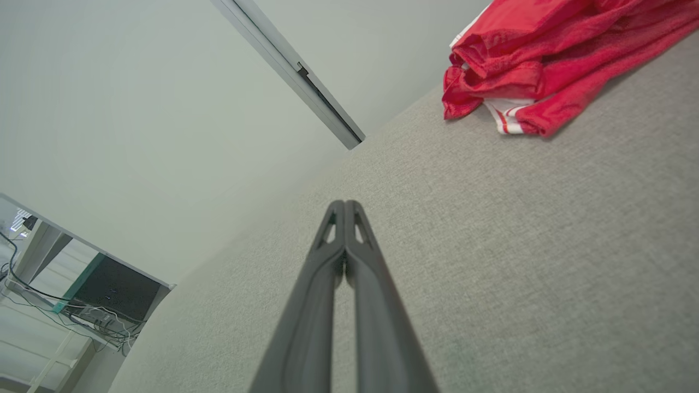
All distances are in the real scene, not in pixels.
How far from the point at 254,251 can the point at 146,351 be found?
11.44 inches

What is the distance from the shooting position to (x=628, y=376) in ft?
0.35

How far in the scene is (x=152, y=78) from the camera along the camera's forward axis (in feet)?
2.15

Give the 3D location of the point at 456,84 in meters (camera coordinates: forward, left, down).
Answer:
(0.287, -0.115, -0.115)

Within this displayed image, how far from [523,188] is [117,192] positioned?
110.1cm

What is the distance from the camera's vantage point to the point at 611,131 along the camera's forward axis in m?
0.18

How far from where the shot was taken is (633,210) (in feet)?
0.47

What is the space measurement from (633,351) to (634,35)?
22.6 cm

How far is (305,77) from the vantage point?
680mm

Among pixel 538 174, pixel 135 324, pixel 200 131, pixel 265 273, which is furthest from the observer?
pixel 135 324

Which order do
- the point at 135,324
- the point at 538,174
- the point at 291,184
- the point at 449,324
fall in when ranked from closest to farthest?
1. the point at 449,324
2. the point at 538,174
3. the point at 291,184
4. the point at 135,324

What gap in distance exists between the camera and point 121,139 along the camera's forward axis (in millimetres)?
748

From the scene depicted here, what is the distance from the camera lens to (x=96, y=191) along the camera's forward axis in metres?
0.85

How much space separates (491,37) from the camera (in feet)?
0.71

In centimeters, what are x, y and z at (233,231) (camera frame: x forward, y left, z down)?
(96.0, 41.4, 14.2)

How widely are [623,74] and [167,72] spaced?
82.1 cm

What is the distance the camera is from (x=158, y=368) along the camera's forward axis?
1.263 feet

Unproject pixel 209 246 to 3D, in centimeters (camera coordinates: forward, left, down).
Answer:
(100.9, 52.5, 21.0)

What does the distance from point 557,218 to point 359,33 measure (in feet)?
1.95

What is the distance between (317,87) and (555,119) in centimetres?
57.8

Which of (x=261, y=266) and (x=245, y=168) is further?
(x=245, y=168)

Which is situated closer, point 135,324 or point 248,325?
point 248,325

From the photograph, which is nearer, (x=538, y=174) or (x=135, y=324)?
(x=538, y=174)
